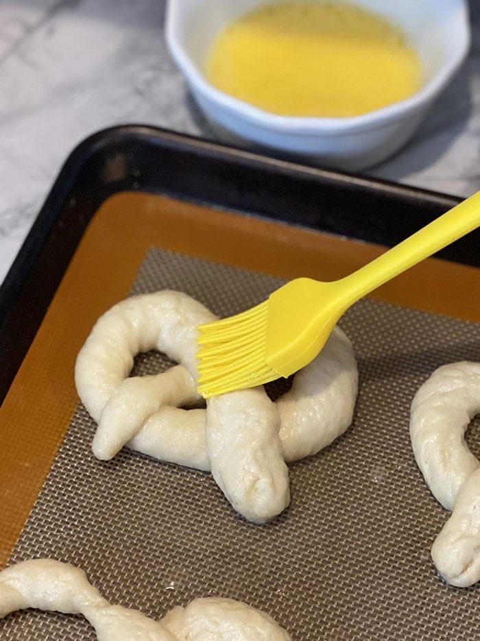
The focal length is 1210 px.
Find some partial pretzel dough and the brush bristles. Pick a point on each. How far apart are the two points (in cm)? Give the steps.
Partial pretzel dough: pixel (225, 418), depth ≈ 45.9 cm
Brush bristles: pixel (234, 352), depth ≈ 46.9 cm
Gap across the image ≈ 2.5 cm
Depth gap = 46.9 - 45.9 = 1.0 cm
Distance = √(gap across the image² + depth gap²) = √(2.5² + 1.0²) = 2.7 cm
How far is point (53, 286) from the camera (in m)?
0.524
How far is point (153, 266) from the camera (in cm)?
53.5
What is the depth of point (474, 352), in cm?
50.7
